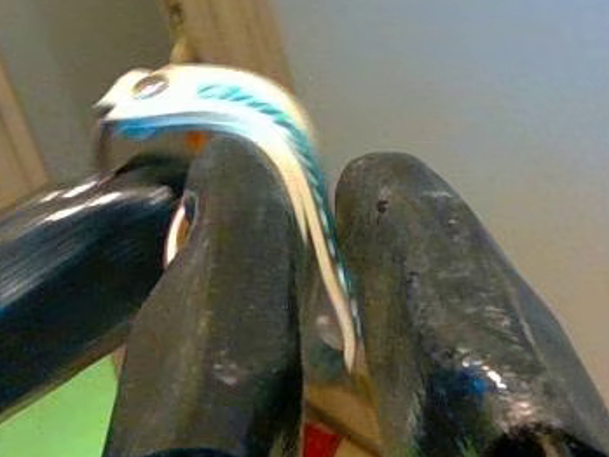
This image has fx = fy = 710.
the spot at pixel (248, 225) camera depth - 7.6 cm.
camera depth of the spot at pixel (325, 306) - 9.4 cm.
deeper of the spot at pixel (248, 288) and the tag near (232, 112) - The tag near (232, 112).
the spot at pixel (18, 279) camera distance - 12.7 cm.
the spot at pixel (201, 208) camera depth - 8.1 cm.
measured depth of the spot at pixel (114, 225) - 12.1 cm.
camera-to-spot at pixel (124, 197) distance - 12.1 cm.
